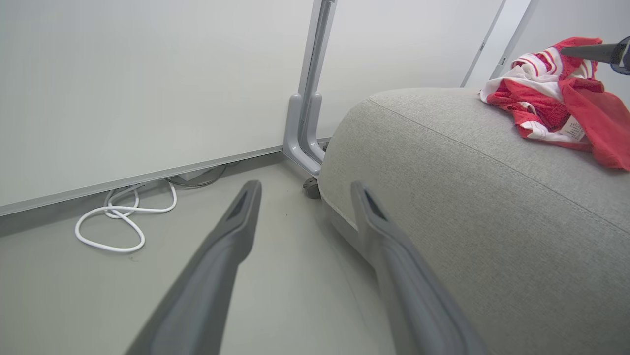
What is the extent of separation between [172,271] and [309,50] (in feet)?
1.939

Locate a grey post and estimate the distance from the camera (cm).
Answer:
(305, 133), 76.8 cm

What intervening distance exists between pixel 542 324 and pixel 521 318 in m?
0.020

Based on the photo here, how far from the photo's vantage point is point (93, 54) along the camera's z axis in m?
0.364

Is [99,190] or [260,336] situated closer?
[260,336]

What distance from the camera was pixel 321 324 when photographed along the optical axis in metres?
0.421

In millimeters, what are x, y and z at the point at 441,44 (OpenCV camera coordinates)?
(525, -522, 980)

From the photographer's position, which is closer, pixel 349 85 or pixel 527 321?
pixel 527 321

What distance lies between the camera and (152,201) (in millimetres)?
563

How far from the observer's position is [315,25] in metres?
0.595

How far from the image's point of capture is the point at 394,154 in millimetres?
367

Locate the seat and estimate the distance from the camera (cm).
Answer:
[467, 197], 29.8 cm

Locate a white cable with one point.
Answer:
[123,216]

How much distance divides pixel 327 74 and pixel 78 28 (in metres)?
0.541

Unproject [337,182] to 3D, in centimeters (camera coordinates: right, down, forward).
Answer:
(4.4, 2.3, 46.9)

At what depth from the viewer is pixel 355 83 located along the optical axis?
0.801 metres

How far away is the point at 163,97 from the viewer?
46.3 cm

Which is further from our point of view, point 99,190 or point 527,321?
point 99,190

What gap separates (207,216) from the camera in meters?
0.565

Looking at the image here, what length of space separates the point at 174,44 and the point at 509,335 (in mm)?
673
